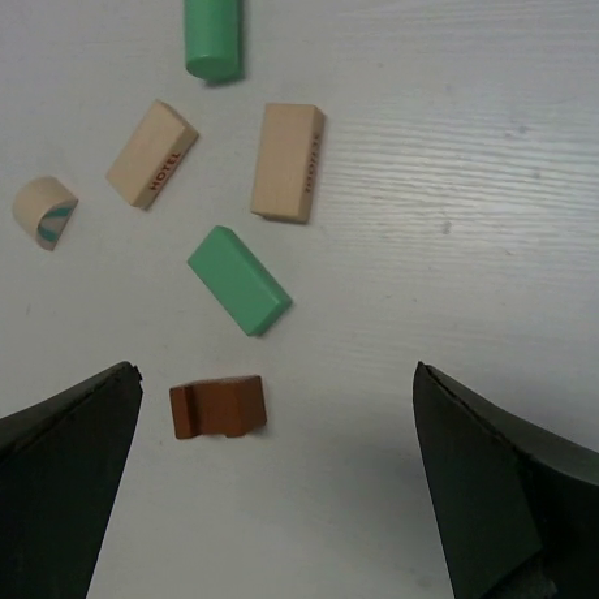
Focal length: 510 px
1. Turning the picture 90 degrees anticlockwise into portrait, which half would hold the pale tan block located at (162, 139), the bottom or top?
bottom
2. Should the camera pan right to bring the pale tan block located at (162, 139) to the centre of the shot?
no
